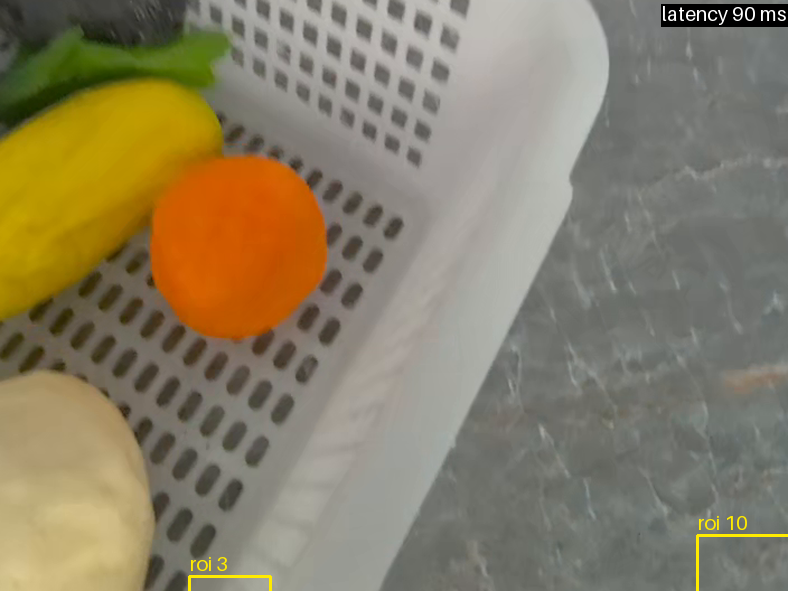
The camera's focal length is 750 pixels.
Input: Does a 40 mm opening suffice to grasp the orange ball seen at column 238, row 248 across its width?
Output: no
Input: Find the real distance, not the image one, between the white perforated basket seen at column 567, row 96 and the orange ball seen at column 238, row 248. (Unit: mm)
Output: 112 mm
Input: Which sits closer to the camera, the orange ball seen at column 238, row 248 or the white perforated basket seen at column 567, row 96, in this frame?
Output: the white perforated basket
